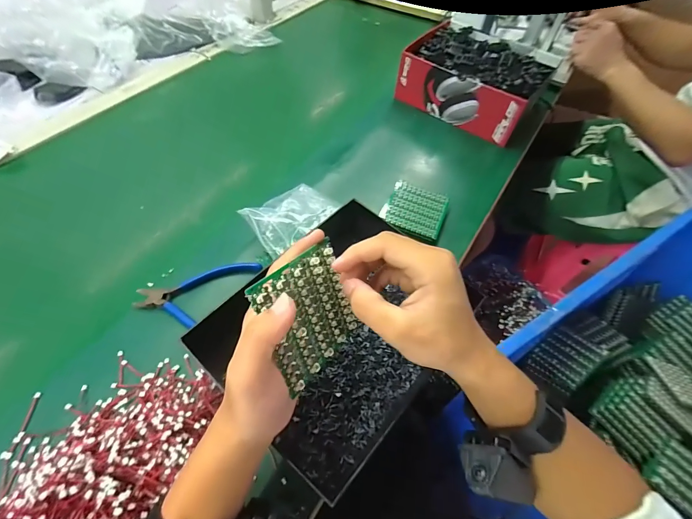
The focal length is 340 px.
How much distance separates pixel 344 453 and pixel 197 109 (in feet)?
2.697

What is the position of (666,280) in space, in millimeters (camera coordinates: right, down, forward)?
(693, 45, 734)

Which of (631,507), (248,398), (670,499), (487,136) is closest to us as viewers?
(248,398)

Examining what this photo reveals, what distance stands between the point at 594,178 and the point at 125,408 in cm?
99.9

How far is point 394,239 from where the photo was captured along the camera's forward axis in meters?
0.226

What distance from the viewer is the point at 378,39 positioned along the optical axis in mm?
938

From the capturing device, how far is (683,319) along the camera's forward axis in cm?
63.9

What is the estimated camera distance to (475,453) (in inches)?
9.35

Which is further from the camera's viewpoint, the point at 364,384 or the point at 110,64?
the point at 110,64

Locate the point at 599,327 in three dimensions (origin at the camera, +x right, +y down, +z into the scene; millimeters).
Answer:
(476, 127, 636)

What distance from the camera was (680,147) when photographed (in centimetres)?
67.9

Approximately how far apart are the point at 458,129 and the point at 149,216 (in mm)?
702

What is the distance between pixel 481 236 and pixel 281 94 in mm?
731

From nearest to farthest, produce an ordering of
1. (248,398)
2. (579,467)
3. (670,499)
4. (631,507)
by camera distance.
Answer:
(248,398) < (631,507) < (579,467) < (670,499)

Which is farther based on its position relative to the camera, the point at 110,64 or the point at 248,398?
the point at 110,64

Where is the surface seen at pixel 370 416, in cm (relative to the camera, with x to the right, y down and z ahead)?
(2.3, 14.7, 31.8)

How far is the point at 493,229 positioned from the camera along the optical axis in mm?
1042

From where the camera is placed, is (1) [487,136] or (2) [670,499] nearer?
(2) [670,499]

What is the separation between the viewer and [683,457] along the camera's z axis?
43.9cm

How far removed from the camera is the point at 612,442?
0.514 m

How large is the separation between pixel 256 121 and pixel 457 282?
2.825ft

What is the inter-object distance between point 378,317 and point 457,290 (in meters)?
0.055

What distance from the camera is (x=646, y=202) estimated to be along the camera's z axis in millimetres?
774
